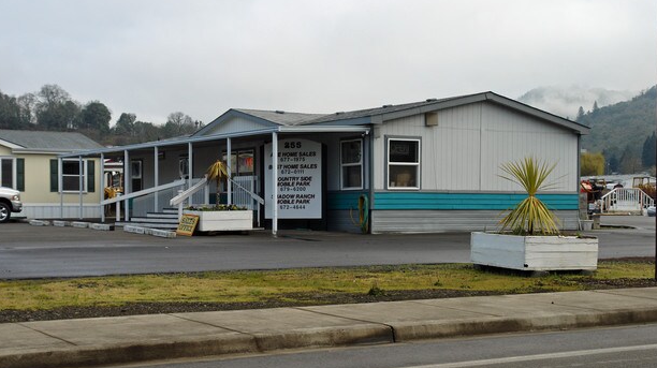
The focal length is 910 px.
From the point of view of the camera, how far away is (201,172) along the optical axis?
35.2 metres

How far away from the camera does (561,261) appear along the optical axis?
15.5 metres

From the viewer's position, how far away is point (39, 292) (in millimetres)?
12509

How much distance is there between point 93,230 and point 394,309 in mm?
19368

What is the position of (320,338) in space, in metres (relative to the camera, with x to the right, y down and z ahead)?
(-0.09, 1.65, 9.72)

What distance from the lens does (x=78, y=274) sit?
14938 millimetres

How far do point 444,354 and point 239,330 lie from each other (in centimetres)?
217

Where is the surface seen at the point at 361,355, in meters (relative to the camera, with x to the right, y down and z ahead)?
(0.33, 1.73, 9.18)

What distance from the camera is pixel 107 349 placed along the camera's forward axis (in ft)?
28.4

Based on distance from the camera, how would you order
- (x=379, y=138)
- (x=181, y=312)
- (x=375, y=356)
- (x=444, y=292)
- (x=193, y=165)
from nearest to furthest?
(x=375, y=356), (x=181, y=312), (x=444, y=292), (x=379, y=138), (x=193, y=165)

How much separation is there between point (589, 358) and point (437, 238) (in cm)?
1654

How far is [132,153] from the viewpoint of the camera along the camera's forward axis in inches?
1573

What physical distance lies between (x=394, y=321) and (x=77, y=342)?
11.8ft

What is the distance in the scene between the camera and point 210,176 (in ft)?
88.0

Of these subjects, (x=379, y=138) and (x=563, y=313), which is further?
(x=379, y=138)

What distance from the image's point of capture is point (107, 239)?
23.6 metres

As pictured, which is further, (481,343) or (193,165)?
(193,165)

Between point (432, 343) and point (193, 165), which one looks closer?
point (432, 343)

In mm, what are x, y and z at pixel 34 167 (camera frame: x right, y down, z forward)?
(-13403, -735, 41623)

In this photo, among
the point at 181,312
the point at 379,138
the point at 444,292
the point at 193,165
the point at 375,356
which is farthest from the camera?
the point at 193,165

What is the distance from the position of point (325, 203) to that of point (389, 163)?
2775 mm

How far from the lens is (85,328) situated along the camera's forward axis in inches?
380

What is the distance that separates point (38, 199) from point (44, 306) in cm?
3176
